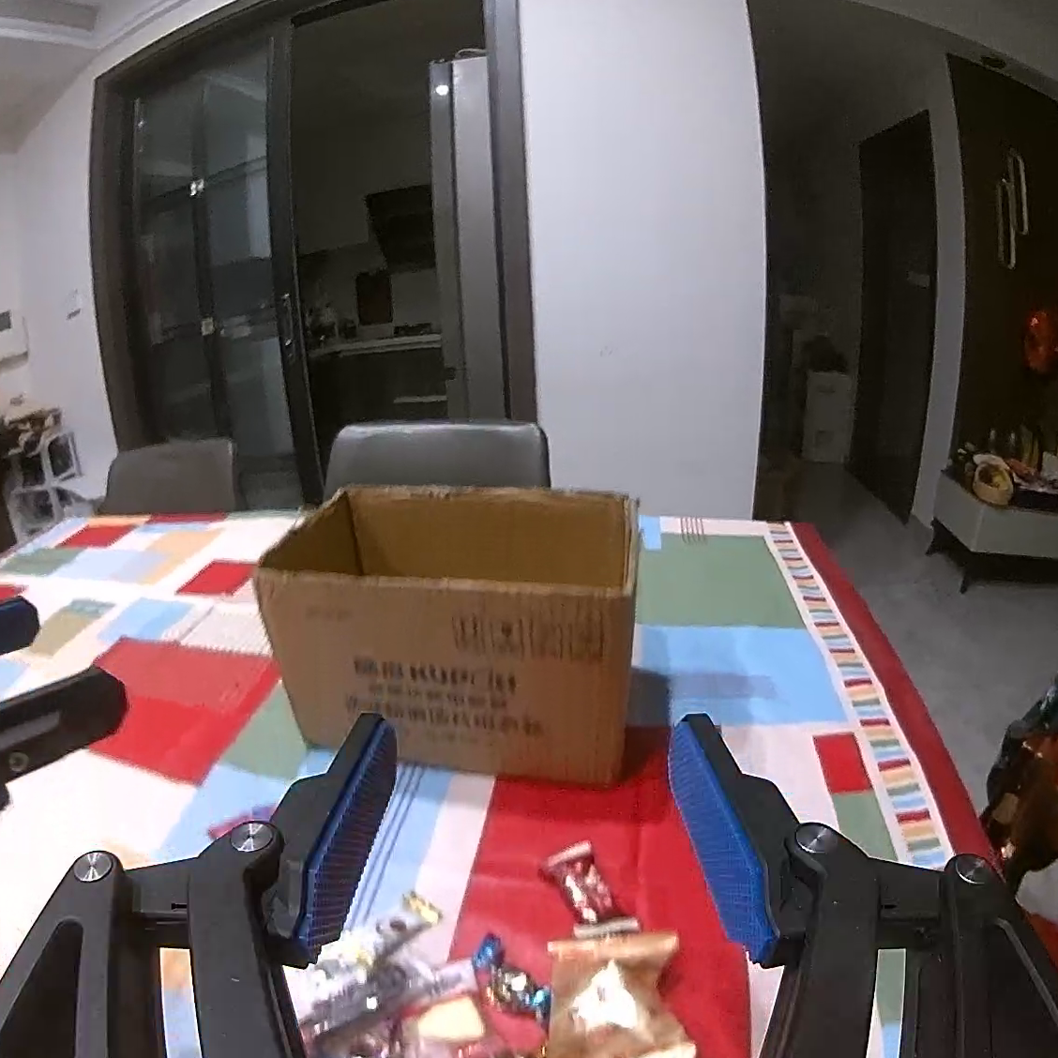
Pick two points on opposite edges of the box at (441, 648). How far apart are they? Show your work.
True span ≈ 20.3 cm
Edges: (435, 764), (450, 489)
Span in pixels = √((450 - 435)² + (764 - 489)²) = 275 px
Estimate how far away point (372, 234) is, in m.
3.197
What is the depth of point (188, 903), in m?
0.058
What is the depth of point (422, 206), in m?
3.071
